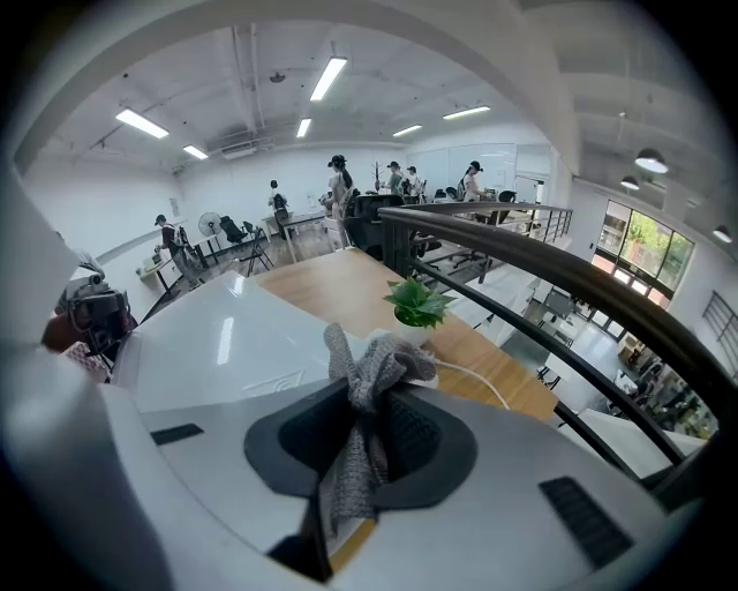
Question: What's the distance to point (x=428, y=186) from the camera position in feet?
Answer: 17.2ft

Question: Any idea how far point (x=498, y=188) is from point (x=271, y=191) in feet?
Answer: 21.2ft

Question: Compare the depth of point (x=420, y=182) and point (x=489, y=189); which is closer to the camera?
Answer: point (x=489, y=189)

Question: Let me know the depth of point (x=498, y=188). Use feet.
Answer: 11.4ft

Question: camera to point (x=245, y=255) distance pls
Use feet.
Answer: 13.2ft

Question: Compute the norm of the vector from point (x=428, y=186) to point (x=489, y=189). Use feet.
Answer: 7.1ft

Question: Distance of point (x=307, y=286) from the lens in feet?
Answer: 2.6ft

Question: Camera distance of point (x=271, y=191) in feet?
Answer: 14.9ft

